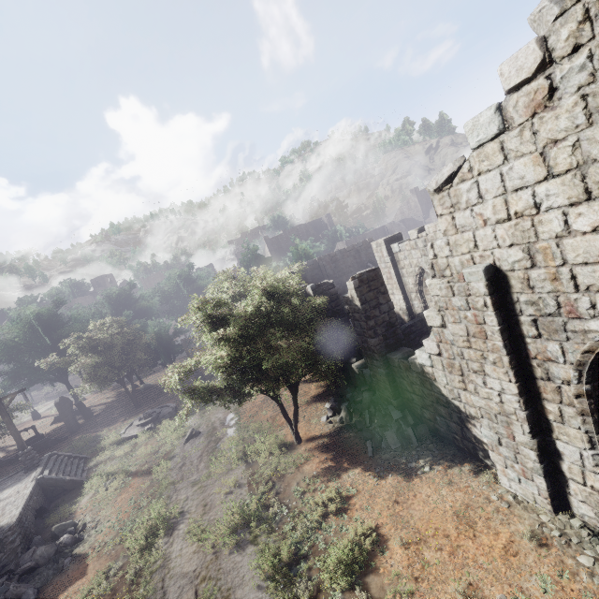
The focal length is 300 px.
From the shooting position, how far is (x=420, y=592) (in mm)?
6301

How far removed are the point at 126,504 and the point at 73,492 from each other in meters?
5.57

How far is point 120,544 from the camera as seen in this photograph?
37.7ft

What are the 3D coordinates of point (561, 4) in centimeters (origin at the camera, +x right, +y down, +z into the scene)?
(332, -375, 380)

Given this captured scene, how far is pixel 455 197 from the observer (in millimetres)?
6168

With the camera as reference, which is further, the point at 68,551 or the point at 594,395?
the point at 68,551

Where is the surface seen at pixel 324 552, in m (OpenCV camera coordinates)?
(0.66, 6.78, 8.02)

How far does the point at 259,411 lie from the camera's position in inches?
714

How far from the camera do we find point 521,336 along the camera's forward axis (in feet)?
20.0

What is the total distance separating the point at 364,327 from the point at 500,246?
6.26m

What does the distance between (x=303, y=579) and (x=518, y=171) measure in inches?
397

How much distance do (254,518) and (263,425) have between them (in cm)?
603

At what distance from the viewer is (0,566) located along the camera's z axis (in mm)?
11508

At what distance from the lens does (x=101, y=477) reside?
53.9 ft

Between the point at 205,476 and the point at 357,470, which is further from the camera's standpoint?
the point at 205,476

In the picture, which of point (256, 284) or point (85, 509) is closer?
point (256, 284)

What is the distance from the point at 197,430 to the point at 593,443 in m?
17.9

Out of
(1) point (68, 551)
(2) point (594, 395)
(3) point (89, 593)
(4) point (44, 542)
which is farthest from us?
(4) point (44, 542)

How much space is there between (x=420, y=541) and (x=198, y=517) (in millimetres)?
8069

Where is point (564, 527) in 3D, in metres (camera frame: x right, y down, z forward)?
(5.75, 4.94, 6.49)

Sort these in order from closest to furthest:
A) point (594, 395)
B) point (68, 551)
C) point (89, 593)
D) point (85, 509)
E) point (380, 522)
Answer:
point (594, 395) < point (380, 522) < point (89, 593) < point (68, 551) < point (85, 509)

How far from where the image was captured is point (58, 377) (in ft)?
113

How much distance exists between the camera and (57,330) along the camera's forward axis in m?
35.1
